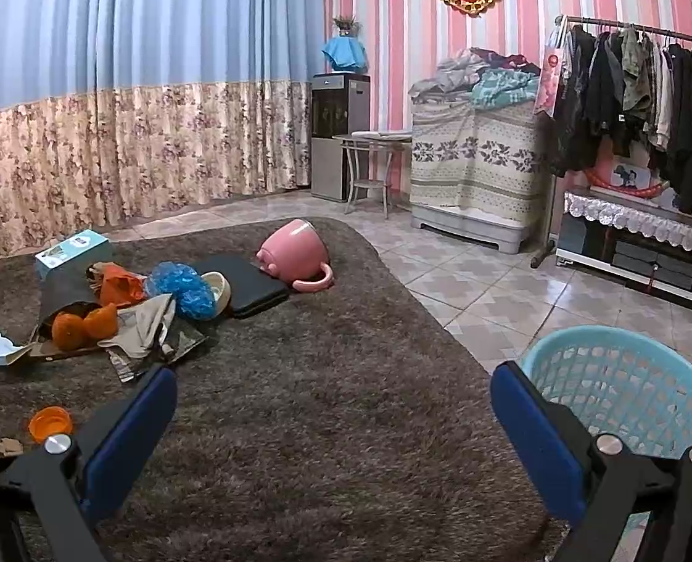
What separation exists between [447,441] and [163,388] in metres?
0.23

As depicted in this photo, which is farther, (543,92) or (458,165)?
(458,165)

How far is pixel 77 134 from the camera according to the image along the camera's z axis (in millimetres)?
1810

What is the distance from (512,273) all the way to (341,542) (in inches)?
70.74

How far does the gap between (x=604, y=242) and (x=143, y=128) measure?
9.470 ft

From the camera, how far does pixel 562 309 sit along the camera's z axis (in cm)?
143.9

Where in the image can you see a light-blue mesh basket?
[621,385]

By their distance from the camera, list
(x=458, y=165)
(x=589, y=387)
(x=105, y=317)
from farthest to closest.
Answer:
(x=458, y=165) → (x=589, y=387) → (x=105, y=317)

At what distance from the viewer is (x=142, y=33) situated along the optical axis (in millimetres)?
1839

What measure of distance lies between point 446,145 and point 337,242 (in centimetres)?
169.6

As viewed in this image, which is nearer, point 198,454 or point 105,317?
point 198,454

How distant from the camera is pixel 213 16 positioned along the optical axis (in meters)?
2.14

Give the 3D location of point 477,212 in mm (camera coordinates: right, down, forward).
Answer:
(743, -378, 2036)

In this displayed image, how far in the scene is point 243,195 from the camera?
2.91 m

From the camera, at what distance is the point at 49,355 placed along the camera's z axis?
0.31 meters

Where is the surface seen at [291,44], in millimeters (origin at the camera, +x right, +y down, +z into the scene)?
(-435, -1921, 2650)

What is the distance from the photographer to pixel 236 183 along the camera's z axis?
2830 mm

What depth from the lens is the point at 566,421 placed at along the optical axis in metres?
0.08
